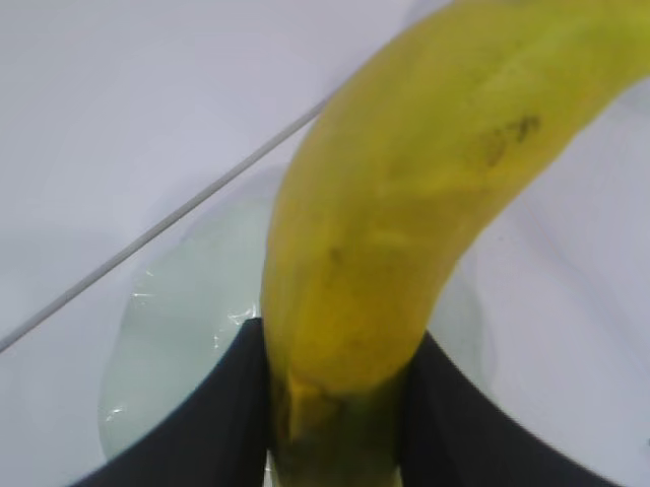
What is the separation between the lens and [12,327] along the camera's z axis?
0.350 m

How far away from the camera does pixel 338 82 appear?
354 millimetres

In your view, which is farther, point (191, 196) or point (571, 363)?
point (191, 196)

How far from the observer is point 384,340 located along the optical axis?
92 millimetres

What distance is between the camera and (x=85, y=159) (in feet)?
1.228

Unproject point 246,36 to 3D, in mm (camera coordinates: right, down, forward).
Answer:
(-60, -144, 377)

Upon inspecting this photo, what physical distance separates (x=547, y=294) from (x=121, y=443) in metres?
0.255

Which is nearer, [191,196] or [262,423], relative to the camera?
[262,423]

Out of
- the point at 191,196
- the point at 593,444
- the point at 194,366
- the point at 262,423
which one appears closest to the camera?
the point at 262,423

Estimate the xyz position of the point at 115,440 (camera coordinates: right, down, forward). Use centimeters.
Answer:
(-11.5, 11.7, 27.6)

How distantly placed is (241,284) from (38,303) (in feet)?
0.515

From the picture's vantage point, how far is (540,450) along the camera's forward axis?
0.069m

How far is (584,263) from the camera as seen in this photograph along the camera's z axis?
0.294m

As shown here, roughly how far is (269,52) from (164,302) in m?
0.197

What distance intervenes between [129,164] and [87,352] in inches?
5.27

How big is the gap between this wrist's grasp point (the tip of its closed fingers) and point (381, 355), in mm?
29

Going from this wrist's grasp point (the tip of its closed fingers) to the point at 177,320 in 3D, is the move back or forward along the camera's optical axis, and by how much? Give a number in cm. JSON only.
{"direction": "forward", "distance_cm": 17.9}

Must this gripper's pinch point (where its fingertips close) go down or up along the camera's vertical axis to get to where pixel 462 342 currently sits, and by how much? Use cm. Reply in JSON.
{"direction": "down", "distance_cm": 3.6}

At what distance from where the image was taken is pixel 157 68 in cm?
38.4

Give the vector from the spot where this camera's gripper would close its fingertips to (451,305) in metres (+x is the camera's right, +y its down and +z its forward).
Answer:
(0.073, 0.016, 0.180)

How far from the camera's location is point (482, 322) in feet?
0.971

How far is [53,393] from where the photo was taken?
333mm

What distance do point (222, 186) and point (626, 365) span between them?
269 mm

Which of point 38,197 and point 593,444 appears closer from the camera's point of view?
point 593,444

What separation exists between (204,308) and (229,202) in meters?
0.079

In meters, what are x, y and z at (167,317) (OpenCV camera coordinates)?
(-0.094, 0.053, 0.296)

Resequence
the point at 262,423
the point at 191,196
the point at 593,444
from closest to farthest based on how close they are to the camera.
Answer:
the point at 262,423 < the point at 593,444 < the point at 191,196
